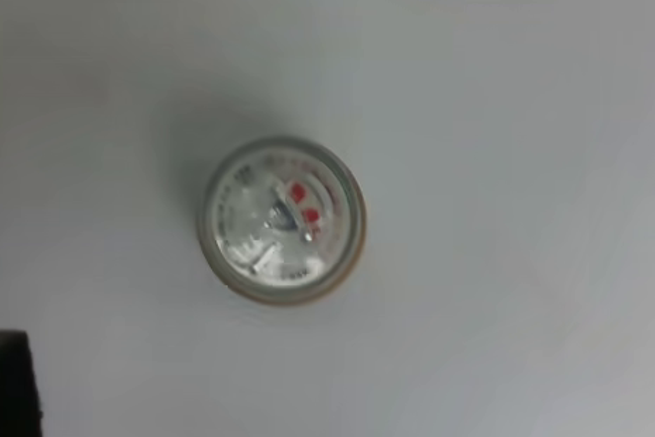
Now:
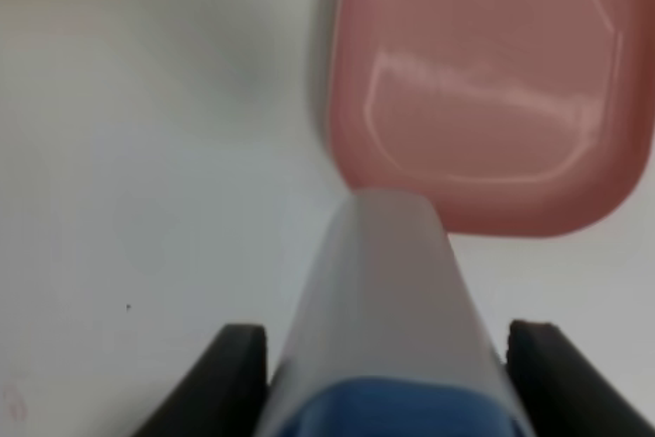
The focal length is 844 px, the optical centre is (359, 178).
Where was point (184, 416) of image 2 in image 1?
on the gripper
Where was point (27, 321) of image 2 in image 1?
[119, 10]
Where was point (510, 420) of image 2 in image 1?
on the gripper
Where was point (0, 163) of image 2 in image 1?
out of view
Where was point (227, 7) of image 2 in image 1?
out of view
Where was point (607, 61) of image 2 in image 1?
out of view
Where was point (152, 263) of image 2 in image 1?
out of view
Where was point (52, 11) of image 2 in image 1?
out of view
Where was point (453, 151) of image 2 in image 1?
out of view
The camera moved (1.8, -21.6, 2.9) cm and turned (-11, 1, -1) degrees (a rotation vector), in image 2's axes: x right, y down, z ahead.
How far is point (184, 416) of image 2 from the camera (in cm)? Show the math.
Match in image 1: it moves with the camera, so can't triangulate
Depth ≈ 9.2 cm
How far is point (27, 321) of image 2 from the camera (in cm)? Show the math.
Match in image 1: (119, 10)
Lens distortion: small
Without the rotation = (119, 10) rotated by (11, -1, 1) degrees = (93, -174)
Disparity in y = -174 − 321 = -495 px
Pixels from centre = -174 − 178 = -352 px
Depth = (focal length × move down − pixels from centre × move ahead) / disparity = (844 × (-21.6) − (-352) × 2.9) / (-495) = (-18230.4 − (-1020.8)) / (-495) = -17209.6 / (-495) = 34.8 cm
